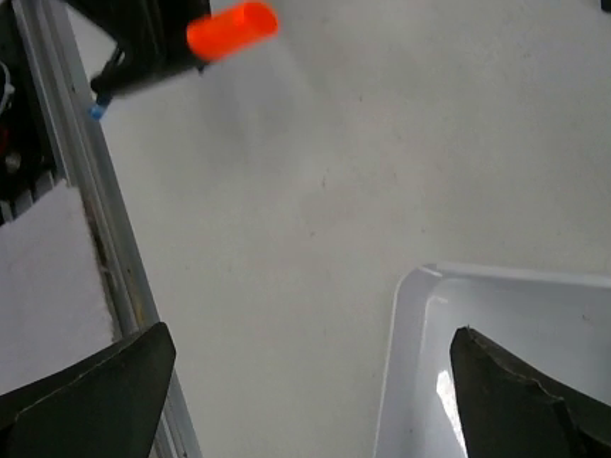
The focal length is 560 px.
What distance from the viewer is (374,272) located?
0.321m

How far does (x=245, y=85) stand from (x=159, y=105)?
0.269 ft

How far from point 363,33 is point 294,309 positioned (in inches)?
7.08

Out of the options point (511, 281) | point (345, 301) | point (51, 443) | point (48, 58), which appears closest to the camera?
point (51, 443)

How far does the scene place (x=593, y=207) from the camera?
0.268 metres

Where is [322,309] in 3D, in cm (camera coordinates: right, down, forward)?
(1.1, 4.9, 33.3)

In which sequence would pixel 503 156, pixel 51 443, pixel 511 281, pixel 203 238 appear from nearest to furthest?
pixel 51 443 → pixel 511 281 → pixel 503 156 → pixel 203 238

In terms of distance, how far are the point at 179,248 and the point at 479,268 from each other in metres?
0.230

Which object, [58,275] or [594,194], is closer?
[594,194]

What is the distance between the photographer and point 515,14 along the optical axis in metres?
0.311

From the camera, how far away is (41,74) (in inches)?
21.04

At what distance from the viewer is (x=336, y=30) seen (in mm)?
372

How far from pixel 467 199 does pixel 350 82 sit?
0.111 meters

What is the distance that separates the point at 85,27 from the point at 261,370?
14.03 inches

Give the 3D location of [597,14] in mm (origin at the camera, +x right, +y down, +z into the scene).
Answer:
(152, -111, 288)

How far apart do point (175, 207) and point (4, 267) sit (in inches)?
8.00

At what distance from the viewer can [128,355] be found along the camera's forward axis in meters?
0.120

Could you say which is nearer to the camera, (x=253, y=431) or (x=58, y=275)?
(x=253, y=431)

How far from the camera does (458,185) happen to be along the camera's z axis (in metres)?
0.307

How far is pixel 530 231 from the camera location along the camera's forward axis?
28.1 centimetres

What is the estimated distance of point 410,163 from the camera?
0.325 metres

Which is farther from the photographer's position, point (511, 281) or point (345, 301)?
point (345, 301)

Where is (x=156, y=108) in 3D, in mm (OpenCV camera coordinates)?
(-115, -92, 445)
